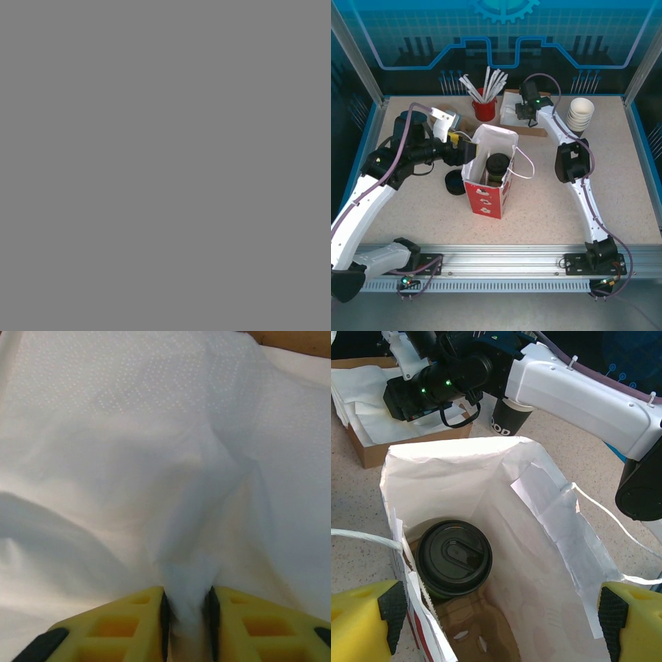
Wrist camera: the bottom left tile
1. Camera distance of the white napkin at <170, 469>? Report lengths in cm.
Around 8.9 cm.
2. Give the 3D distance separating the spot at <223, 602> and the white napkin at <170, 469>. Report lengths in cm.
Around 4.4 cm.
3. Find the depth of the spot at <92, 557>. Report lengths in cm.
Around 8.8 cm.
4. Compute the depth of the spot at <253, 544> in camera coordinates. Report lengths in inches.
Around 3.4 in.
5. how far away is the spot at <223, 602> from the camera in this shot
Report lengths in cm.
Around 7.4 cm.
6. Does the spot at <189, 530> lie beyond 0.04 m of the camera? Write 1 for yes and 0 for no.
1
